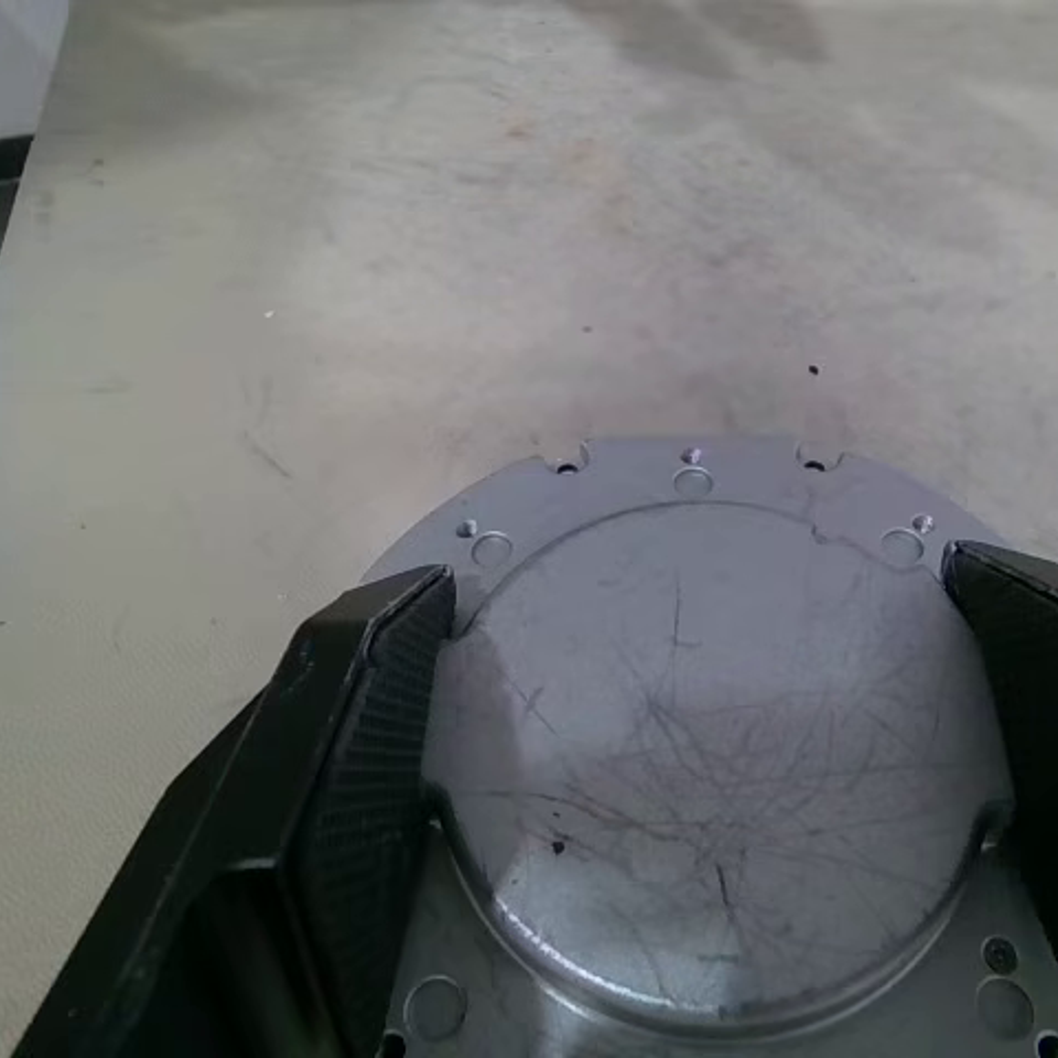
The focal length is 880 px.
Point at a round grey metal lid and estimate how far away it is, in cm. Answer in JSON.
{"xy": [717, 759], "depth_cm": 8.8}
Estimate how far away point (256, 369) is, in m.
0.16
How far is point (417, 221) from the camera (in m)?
0.19
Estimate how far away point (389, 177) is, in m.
0.20
